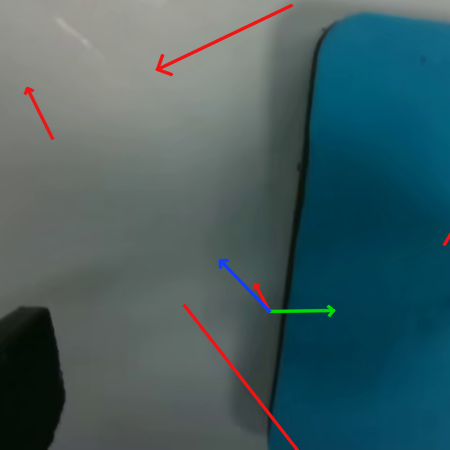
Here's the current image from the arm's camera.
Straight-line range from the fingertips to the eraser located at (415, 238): 37 mm.
